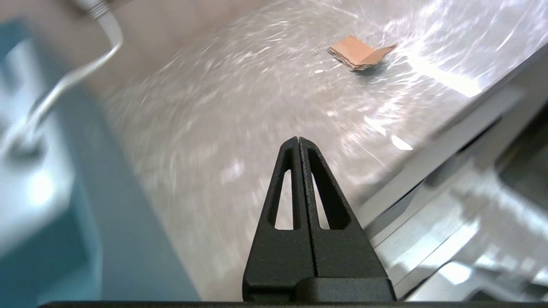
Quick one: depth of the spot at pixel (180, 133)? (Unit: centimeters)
44.7 centimeters
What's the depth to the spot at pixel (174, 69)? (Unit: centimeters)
55.2 centimeters
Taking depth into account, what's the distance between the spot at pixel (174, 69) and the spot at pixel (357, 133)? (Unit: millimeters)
386 millimeters
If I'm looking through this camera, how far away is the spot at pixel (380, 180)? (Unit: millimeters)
335 millimeters
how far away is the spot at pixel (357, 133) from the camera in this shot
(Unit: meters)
0.377 meters
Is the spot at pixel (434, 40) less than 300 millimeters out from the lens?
no
